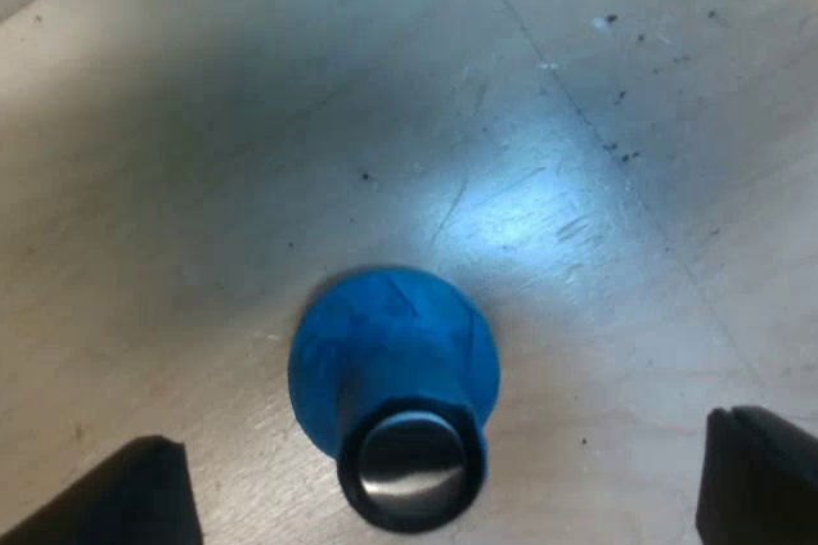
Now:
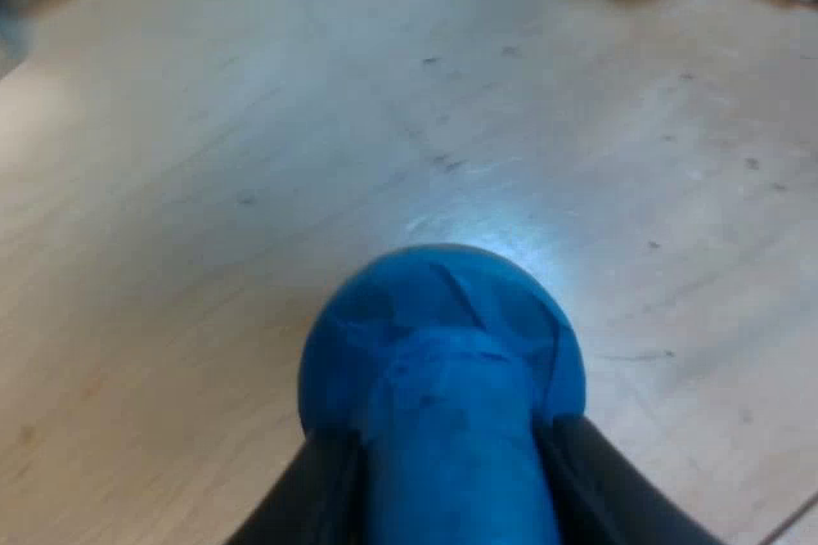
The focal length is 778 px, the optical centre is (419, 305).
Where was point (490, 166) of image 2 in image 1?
[688, 155]
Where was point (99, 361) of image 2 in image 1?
[174, 350]
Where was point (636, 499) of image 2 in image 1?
on the gripper
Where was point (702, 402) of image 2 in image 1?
out of view
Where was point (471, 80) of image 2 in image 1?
[684, 38]
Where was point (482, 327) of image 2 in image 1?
moved
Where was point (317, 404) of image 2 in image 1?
moved
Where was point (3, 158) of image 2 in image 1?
[68, 75]
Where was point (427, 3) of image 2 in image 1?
out of view
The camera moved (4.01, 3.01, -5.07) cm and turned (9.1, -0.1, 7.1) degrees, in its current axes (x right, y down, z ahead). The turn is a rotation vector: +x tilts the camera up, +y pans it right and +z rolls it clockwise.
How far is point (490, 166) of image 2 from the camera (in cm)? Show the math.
Match in image 1: (688, 155)
Lens distortion: small
Corrected for the turn = (688, 155) rotated by (-9.1, 0.1, -7.1) degrees = (671, 249)
Disparity in x = 671 - 490 = 181 px
Pixels from centre = 671 - 419 = 252 px
Depth = (focal length * move right - pixels from centre * move ahead) / disparity = (778 * 4.01 - 252 * (-5.07)) / 181 = (3119.78 - (-1277.64)) / 181 = 4397.42 / 181 = 24.3 cm
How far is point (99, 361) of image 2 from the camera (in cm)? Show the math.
Match in image 1: (174, 350)
Lens distortion: small
Corrected for the turn = (174, 350) rotated by (-9.1, 0.1, -7.1) degrees = (185, 507)
Disparity in y = 507 - 361 = 146 px
Pixels from centre = 507 - 305 = 202 px
Depth = (focal length * move down - pixels from centre * move ahead) / disparity = (778 * 3.01 - 202 * (-5.07)) / 146 = (2341.78 - (-1024.14)) / 146 = 3365.92 / 146 = 23.1 cm
